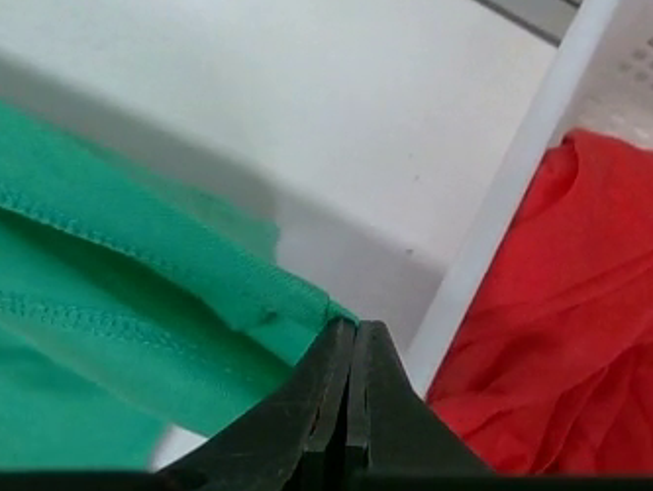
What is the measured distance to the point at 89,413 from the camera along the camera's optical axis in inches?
15.19

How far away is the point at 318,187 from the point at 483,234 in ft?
0.383

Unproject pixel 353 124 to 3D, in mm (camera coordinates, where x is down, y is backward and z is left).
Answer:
(-62, -397, -15)

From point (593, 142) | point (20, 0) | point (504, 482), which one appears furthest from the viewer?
point (20, 0)

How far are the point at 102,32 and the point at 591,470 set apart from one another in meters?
0.318

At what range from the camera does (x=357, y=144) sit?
39.8 cm

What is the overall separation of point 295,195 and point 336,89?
5.9cm

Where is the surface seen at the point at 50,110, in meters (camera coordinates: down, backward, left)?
(-0.065, -0.383, 0.134)

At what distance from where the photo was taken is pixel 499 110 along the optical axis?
0.404 metres

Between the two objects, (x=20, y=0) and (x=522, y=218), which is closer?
(x=522, y=218)

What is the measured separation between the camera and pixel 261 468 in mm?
79

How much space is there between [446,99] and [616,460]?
7.89 inches

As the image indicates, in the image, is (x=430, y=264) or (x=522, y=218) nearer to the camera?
(x=522, y=218)

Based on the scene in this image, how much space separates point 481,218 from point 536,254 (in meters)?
0.027

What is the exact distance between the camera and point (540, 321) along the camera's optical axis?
0.316 m

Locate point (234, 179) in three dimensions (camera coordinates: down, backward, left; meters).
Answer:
(-0.033, -0.392, 0.046)

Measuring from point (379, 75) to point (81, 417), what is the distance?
0.226 m

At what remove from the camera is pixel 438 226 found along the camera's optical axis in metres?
0.402

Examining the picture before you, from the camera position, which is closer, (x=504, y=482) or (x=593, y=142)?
(x=504, y=482)

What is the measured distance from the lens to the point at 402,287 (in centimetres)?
40.0

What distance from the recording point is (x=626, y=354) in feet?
1.178

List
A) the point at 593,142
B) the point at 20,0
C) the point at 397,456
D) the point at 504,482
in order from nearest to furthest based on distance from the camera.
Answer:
the point at 504,482, the point at 397,456, the point at 593,142, the point at 20,0

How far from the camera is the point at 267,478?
7.5cm
